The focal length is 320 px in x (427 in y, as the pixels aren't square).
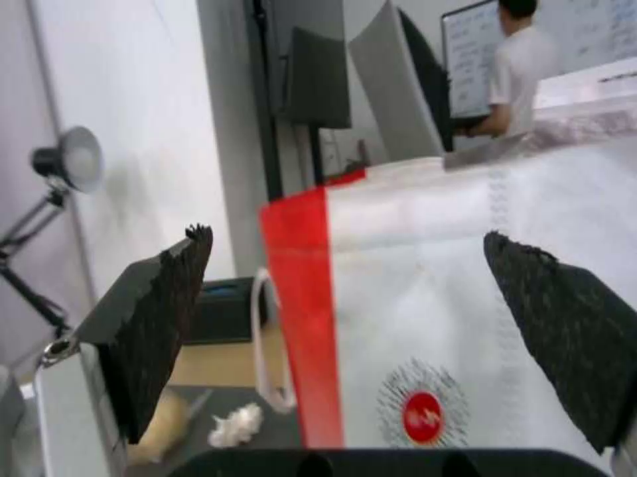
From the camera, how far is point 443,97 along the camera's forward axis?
5.582ft

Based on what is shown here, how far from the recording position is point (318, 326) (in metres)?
0.187

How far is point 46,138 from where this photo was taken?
0.996m

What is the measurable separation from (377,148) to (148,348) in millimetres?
2812

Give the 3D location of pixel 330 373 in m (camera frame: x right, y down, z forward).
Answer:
(0.006, 0.058, 0.185)

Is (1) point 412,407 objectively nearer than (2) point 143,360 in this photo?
No

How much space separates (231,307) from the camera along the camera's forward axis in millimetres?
779

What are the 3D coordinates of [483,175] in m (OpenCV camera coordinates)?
(0.075, -0.022, 0.148)

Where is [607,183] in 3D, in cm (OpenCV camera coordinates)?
(11.8, -1.7, 13.2)

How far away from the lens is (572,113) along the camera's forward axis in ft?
1.007

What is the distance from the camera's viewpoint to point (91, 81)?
945 millimetres

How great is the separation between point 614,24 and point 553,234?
110.96 inches

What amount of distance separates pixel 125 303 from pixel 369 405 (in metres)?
0.132

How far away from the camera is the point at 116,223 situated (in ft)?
3.336

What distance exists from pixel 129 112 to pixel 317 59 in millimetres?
651

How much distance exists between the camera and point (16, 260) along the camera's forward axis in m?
1.098

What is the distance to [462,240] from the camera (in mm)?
152

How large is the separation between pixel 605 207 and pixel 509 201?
0.035 meters

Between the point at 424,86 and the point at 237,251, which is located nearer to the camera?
the point at 237,251

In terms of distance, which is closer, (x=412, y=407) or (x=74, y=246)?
(x=412, y=407)

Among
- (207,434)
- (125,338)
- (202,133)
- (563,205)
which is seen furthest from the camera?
(202,133)

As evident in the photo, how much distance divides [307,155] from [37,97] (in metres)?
0.944

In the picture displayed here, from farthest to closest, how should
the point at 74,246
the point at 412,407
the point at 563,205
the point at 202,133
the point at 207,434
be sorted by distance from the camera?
1. the point at 74,246
2. the point at 202,133
3. the point at 207,434
4. the point at 412,407
5. the point at 563,205
